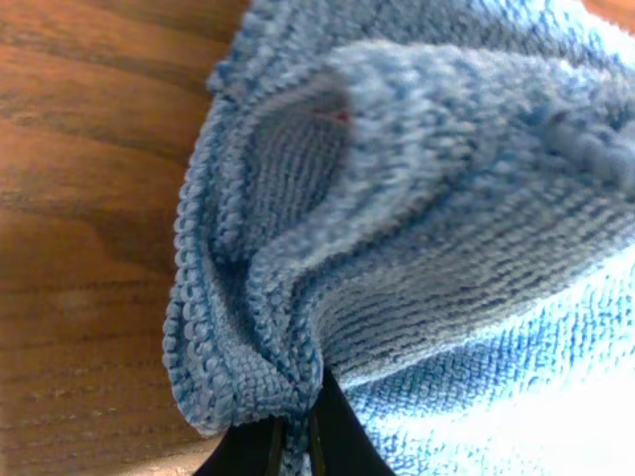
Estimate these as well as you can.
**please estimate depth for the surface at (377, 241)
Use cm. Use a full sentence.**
In this image, the depth of the surface at (377, 241) is roughly 8.6 centimetres.

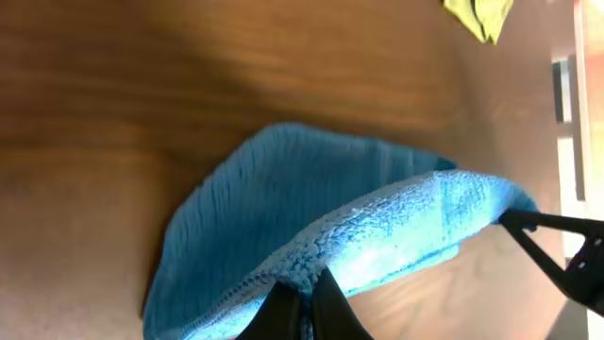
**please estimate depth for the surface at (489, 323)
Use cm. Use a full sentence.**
In this image, the depth of the surface at (489, 323) is roughly 45.6 centimetres.

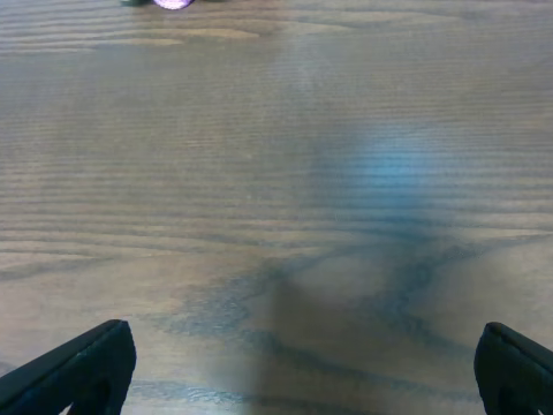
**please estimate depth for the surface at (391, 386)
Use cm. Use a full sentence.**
In this image, the depth of the surface at (391, 386) is roughly 17.6 centimetres.

